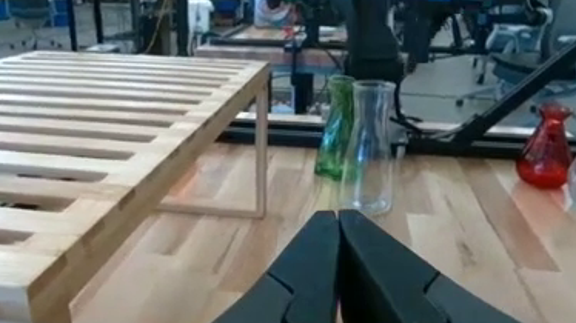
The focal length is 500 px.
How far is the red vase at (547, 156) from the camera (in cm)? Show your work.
Real size ≈ 10.4 cm
Edge pixels: (536, 185), (567, 109)
Size in pixels = √((567 - 536)² + (185 - 109)²) = 82 px
Depth = focal length × real size / size in pixels = 500 × 10.4 / 82 = 63.4 cm
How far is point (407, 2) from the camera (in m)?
0.491
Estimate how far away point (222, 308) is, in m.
0.394
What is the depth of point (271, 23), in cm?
228.2
